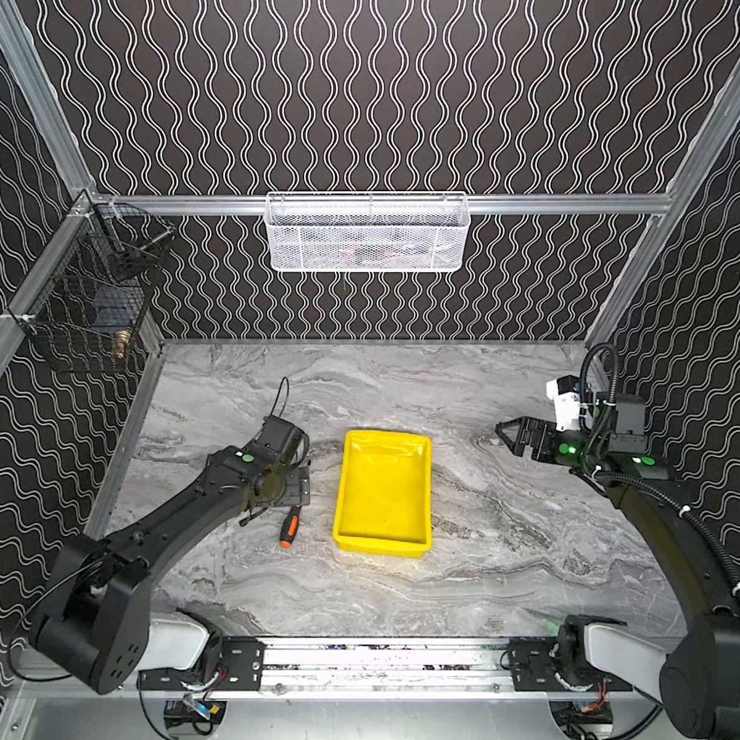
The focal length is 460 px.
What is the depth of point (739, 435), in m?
0.784
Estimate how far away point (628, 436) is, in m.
0.633
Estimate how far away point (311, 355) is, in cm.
120.5
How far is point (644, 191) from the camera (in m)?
0.942
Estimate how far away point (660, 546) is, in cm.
51.1
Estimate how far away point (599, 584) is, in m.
0.845
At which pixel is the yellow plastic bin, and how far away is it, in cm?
(383, 504), 93.2 cm
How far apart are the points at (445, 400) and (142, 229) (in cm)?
79.2
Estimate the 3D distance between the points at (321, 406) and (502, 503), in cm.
45.4
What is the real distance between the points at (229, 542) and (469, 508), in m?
0.482
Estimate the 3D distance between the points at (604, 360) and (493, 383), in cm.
35.8
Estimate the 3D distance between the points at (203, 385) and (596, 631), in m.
0.935
